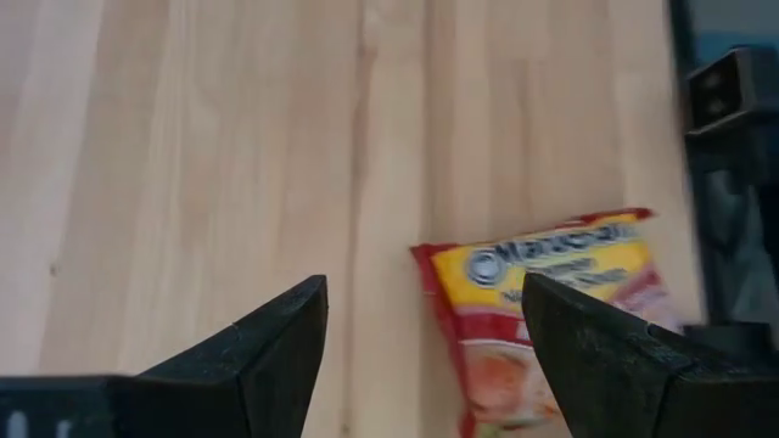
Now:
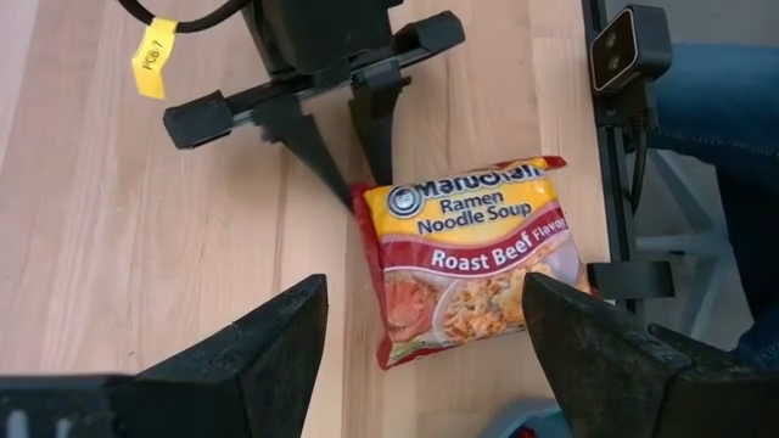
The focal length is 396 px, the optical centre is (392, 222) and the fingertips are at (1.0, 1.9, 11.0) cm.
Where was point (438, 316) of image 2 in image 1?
[529, 395]
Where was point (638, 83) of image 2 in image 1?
[742, 128]
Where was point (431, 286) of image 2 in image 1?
[520, 362]
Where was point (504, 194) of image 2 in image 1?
[596, 258]
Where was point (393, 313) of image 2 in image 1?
[477, 390]
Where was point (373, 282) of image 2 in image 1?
[449, 355]
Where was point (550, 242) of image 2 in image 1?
[649, 312]
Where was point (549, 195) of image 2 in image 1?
[644, 257]
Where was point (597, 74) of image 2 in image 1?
[694, 117]
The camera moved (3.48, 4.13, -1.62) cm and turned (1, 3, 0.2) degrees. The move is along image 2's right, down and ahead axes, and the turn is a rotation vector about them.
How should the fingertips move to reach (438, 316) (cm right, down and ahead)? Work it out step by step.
Match in image 1: (529, 395)
Lens distortion: small
Corrected for the turn = (529, 395) rotated by (-1, -3, -0.2) degrees = (508, 400)
Parallax in y = 400 − 316 = 84 px
Pixels from centre = 400 − 222 = 178 px
Depth = (focal length × move down − pixels from centre × move ahead) ÷ parallax = (396 × 4.13 − 178 × (-1.62)) ÷ 84 = (1635.48 − (-288.36)) ÷ 84 = 1923.84 ÷ 84 = 22.9 cm
Right of the camera = (x − centre x) × depth ÷ focal length = (438 − 392) × 22.9 ÷ 396 = 2.7 cm
Down from the camera = (y − centre y) × depth ÷ focal length = (316 − 222) × 22.9 ÷ 396 = 5.4 cm
From the fingertips = (right, down, depth) − fingertips = (2.7, 5.4, 22.9) − (1.0, 1.9, 11.0) = (1.7, 3.5, 11.9) cm
Between the fingers? no
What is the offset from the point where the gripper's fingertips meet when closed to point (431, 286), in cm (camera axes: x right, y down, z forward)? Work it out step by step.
Match in image 1: (520, 362)
Lens distortion: small
Corrected for the turn = (520, 362) rotated by (-1, -3, -0.2) degrees = (499, 367)
Parallax in y = 367 − 286 = 81 px
Pixels from centre = 367 − 222 = 145 px
Depth = (focal length × move down − pixels from centre × move ahead) ÷ parallax = (396 × 4.13 − 145 × (-1.62)) ÷ 81 = (1635.48 − (-234.9)) ÷ 81 = 1870.38 ÷ 81 = 23.1 cm
Right of the camera = (x − centre x) × depth ÷ focal length = (431 − 392) × 23.1 ÷ 396 = 2.3 cm
Down from the camera = (y − centre y) × depth ÷ focal length = (286 − 222) × 23.1 ÷ 396 = 3.7 cm
From the fingertips = (right, down, depth) − fingertips = (2.3, 3.7, 23.1) − (1.0, 1.9, 11.0) = (1.3, 1.8, 12.1) cm
Between the fingers? no
